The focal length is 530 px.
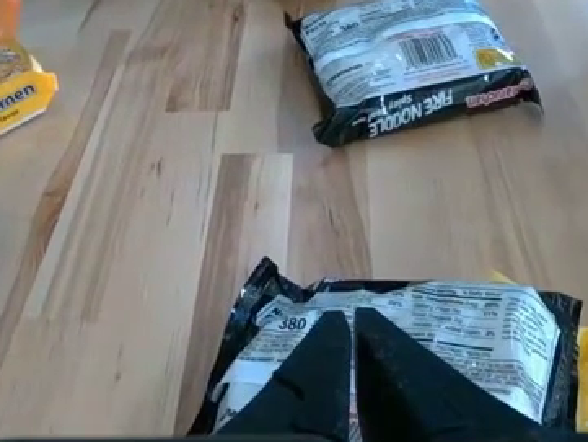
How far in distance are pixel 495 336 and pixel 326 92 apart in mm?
193

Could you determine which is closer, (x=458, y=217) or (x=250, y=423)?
(x=250, y=423)

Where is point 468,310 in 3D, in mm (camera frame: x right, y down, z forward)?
(66, 34, 198)

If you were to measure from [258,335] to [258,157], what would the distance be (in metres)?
0.134

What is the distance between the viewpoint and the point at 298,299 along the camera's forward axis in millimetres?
251

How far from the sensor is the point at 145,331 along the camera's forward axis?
0.841 ft

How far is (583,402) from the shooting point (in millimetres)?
186

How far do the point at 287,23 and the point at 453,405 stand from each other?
1.183ft

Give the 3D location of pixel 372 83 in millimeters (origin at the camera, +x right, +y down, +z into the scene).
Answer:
(46, -81, 314)

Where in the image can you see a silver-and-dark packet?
[424, 330]

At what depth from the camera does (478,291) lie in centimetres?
20.3

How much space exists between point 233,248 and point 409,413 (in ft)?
0.736

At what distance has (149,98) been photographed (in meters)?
0.366

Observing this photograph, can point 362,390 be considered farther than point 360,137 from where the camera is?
No

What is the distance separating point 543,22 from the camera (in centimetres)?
39.3

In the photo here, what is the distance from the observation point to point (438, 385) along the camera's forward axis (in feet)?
0.230

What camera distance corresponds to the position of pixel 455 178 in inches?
11.96

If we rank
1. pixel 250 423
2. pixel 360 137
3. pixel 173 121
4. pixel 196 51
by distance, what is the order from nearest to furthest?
pixel 250 423, pixel 360 137, pixel 173 121, pixel 196 51
